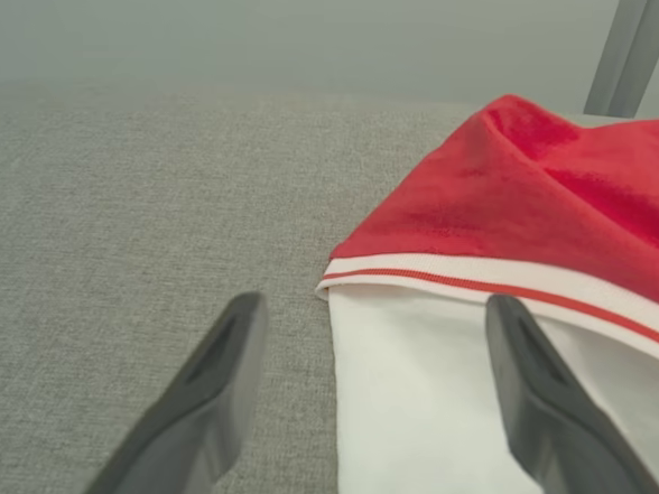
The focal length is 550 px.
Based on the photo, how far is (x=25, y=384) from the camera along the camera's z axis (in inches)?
6.74

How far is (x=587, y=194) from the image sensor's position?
0.169 metres

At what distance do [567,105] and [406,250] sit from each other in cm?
56.4

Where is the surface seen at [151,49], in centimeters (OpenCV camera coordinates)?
(-20.1, -22.5, 64.6)

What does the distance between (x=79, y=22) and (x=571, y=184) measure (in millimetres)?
625

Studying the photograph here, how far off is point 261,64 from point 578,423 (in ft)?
2.072

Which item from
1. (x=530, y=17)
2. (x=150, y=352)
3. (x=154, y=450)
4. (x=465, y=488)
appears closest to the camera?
(x=154, y=450)

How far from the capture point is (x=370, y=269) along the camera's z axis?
19.0 cm

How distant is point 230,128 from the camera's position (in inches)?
12.11

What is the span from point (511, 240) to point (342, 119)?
17.6cm

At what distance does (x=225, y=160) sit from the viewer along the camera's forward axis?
27.8 centimetres

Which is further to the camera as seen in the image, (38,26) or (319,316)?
(38,26)

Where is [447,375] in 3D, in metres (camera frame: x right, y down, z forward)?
(0.038, 0.041, 0.169)

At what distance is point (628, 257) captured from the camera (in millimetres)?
154

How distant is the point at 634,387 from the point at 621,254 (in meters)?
0.039

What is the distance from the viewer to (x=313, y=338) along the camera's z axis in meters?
0.186

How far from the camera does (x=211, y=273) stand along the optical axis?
0.689 ft

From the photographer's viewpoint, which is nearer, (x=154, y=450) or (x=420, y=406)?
(x=154, y=450)

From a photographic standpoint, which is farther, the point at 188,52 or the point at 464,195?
the point at 188,52

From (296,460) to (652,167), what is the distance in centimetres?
14.3

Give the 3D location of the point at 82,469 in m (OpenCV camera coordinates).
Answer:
(-0.068, 0.062, 0.150)

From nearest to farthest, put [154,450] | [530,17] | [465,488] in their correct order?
[154,450] → [465,488] → [530,17]

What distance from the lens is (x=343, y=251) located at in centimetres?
20.5
